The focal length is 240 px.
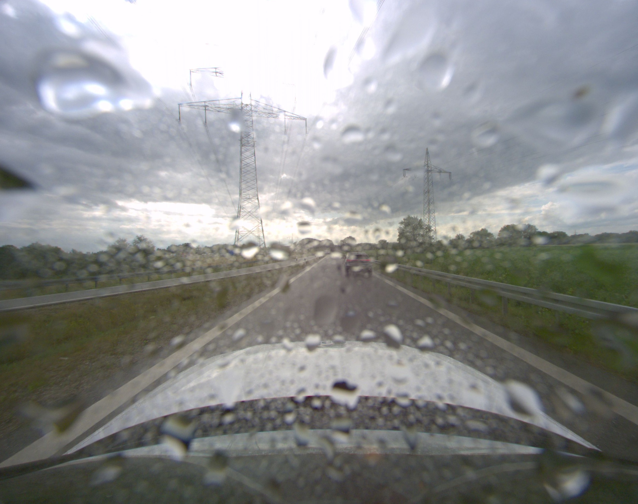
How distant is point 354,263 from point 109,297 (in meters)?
11.1

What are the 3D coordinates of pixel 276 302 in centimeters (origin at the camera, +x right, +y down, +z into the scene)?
(-143, 156, 730)

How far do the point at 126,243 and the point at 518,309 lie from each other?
3103 inches

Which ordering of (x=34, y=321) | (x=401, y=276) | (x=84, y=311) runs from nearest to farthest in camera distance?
(x=34, y=321) < (x=84, y=311) < (x=401, y=276)

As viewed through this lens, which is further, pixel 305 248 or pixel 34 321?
pixel 305 248

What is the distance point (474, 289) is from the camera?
22.5ft

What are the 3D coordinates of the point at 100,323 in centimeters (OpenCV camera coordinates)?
(-601, 193, 642)

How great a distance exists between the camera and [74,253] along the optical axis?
62731 mm

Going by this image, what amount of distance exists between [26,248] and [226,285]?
257 ft

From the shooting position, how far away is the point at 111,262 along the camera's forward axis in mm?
62016

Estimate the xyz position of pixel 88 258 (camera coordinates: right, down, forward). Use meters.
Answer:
(-58.38, 1.99, 59.44)

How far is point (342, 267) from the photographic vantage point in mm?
14212

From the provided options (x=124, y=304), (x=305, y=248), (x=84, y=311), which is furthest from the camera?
(x=305, y=248)

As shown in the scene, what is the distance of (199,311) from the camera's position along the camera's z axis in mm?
6336

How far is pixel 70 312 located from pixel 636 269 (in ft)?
197

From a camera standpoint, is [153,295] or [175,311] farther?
[153,295]

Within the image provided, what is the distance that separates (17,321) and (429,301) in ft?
35.6

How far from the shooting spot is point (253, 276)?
16277 mm

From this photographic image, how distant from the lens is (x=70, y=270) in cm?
5787

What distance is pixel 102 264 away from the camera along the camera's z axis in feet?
195

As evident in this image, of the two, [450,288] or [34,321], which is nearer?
[34,321]

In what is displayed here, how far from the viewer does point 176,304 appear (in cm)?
867

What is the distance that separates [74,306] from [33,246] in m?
78.6
